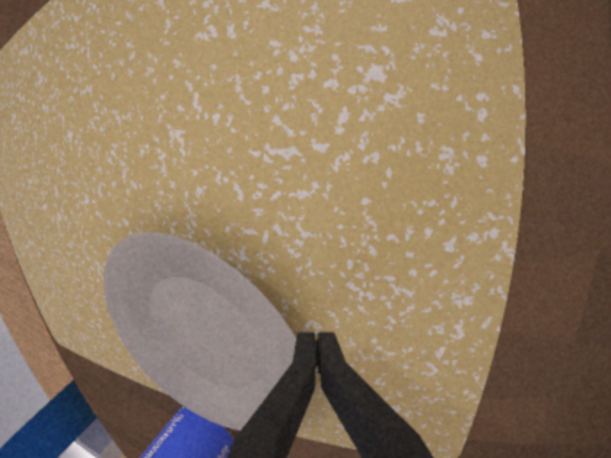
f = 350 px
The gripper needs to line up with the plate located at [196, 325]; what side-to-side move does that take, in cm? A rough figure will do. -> left: 8
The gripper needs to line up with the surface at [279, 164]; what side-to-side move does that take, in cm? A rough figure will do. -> left: 2
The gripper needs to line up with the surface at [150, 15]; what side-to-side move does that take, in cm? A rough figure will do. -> left: 9
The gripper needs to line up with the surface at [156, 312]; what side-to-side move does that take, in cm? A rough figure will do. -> left: 12
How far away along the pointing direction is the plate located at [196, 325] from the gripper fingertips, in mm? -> 68
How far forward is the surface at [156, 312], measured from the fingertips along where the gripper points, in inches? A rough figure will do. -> 3
